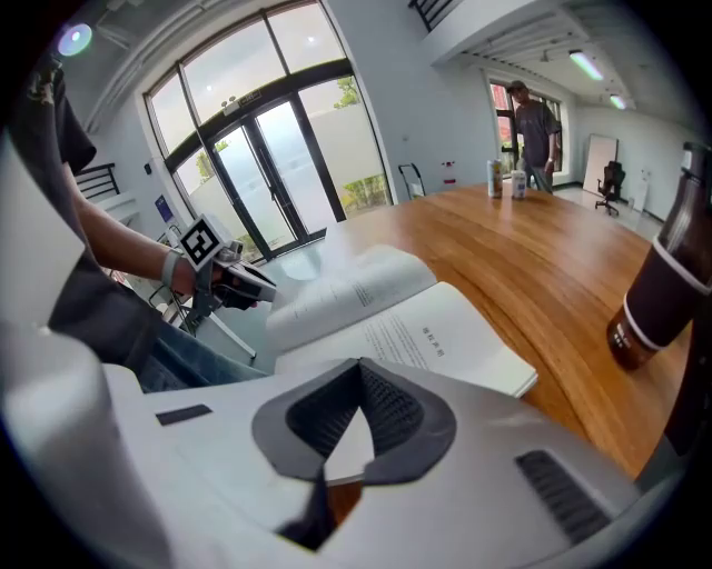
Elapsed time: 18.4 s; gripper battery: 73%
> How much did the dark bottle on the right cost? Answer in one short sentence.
I can't tell the bottle's price from the photo.
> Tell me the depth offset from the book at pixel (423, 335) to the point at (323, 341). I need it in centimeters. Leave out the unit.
4
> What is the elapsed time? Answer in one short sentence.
The elapsed time is 18.4 s.
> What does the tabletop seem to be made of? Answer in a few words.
Brown wood
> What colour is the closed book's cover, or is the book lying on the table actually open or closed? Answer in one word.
Open
